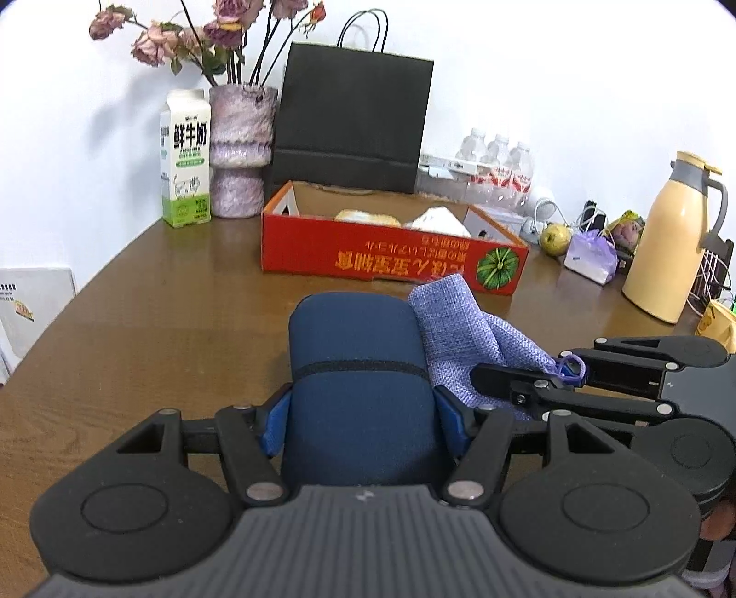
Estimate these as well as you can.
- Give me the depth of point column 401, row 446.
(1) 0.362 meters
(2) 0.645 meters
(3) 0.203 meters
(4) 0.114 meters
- 4
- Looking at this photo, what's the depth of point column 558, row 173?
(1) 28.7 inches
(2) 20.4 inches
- 1
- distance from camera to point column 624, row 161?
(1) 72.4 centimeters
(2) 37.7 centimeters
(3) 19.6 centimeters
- 1
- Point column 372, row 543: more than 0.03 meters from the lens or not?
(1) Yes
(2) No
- 1
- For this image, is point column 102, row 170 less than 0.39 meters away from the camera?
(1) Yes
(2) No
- 2
